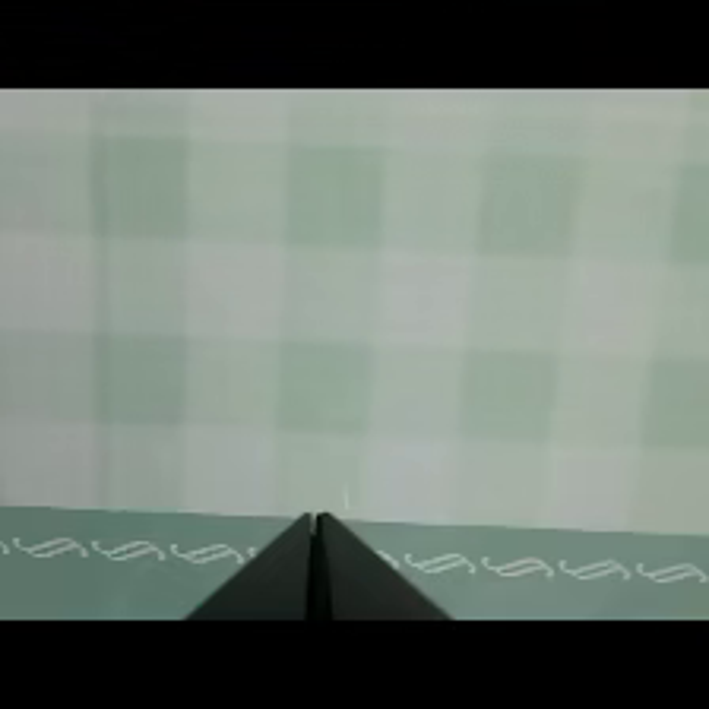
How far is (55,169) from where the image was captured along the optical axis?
1.000 ft

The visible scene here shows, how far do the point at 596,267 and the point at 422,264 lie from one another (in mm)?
76

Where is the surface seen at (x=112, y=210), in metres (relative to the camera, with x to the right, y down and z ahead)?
(-0.083, -0.078, 0.309)

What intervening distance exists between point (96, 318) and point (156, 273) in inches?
1.33

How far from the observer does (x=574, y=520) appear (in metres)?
0.346

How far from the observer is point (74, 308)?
32.0 cm

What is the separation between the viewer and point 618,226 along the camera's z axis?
0.314 m

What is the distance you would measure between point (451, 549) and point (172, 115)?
0.763ft

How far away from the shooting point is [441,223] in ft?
1.026

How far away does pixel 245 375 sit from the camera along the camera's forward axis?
328 millimetres

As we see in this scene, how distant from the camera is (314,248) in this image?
0.315 m

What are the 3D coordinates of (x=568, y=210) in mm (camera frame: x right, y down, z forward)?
(112, -79, 312)

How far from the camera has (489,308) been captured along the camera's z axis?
0.322m

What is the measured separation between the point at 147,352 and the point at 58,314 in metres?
0.042

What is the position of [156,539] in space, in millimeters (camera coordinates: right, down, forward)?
(-72, 70, 346)

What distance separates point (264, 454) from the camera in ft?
1.106

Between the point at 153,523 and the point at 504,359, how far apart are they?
0.592 ft

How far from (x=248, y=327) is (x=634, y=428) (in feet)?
0.602
